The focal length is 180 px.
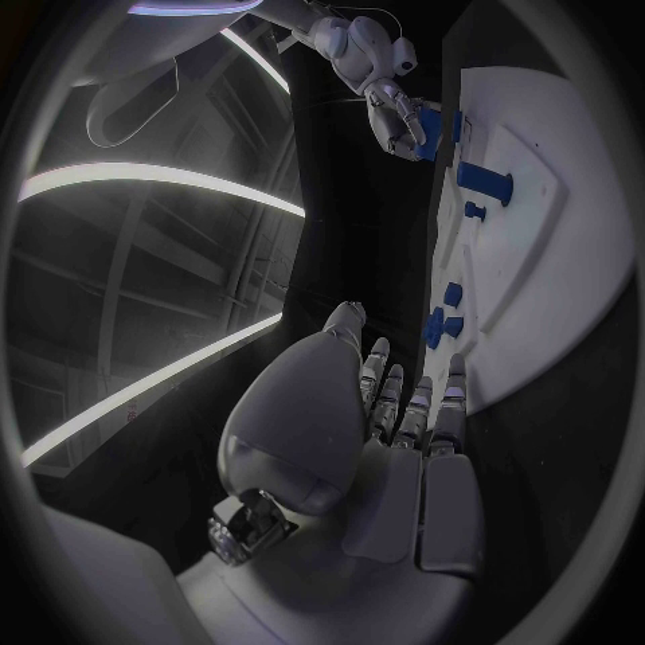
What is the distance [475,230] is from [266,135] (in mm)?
3359

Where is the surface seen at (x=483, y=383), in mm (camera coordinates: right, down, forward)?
(103, 31, 88)

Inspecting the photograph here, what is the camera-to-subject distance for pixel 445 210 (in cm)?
22.6

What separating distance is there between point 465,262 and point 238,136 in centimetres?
311.2

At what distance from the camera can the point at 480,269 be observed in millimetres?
108

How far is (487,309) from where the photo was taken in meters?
0.090

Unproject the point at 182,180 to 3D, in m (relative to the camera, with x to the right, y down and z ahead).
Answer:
(-1.100, -0.886, 0.977)

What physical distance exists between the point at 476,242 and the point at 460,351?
78 mm

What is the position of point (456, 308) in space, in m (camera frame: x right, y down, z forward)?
(0.132, -0.012, 0.154)

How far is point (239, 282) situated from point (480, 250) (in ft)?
8.474

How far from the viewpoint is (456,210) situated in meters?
0.173

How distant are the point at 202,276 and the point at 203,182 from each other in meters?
1.122

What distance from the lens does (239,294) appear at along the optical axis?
233.0 cm

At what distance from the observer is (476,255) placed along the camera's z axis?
11.9 cm

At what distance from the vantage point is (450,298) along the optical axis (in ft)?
0.490

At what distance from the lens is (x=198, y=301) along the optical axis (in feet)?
6.796

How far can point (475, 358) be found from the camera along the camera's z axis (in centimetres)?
10.7
